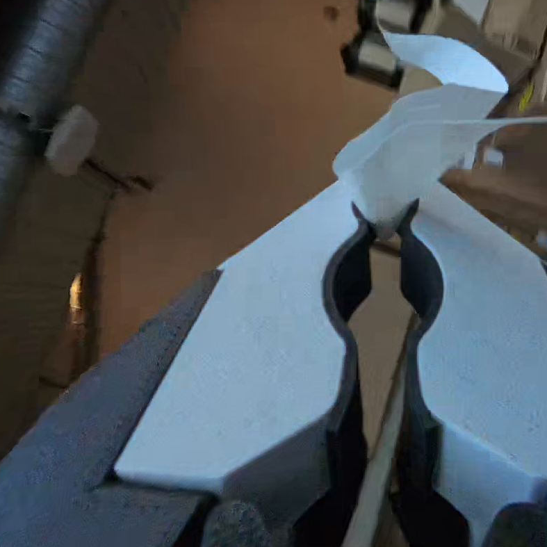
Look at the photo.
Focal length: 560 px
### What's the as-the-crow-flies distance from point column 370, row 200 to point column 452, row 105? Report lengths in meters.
about 0.025 m

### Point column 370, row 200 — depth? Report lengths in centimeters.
about 11.0 cm

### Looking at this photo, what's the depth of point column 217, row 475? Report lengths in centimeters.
about 7.0 cm

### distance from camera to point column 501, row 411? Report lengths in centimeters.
about 6.9 cm

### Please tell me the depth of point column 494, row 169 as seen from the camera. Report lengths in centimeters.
about 172.7 cm

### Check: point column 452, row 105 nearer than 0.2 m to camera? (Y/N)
Y

